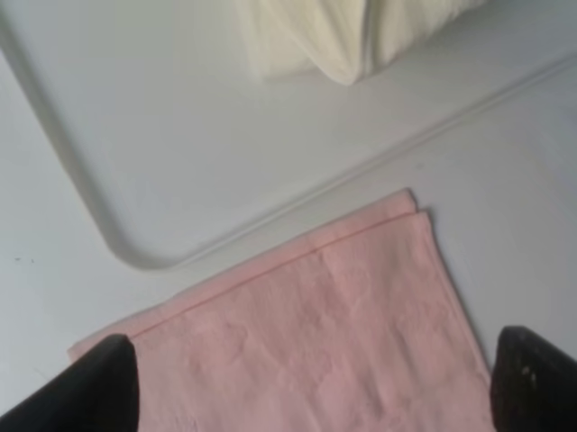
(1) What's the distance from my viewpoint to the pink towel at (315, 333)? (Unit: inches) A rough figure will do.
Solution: I'd estimate 14 in.
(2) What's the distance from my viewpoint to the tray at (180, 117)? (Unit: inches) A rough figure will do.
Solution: I'd estimate 14 in.
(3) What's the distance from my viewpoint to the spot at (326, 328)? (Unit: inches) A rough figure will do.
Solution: I'd estimate 14 in.
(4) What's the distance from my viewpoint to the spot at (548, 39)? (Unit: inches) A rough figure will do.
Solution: I'd estimate 16 in.
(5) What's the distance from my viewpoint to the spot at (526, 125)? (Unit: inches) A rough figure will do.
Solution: I'd estimate 15 in.
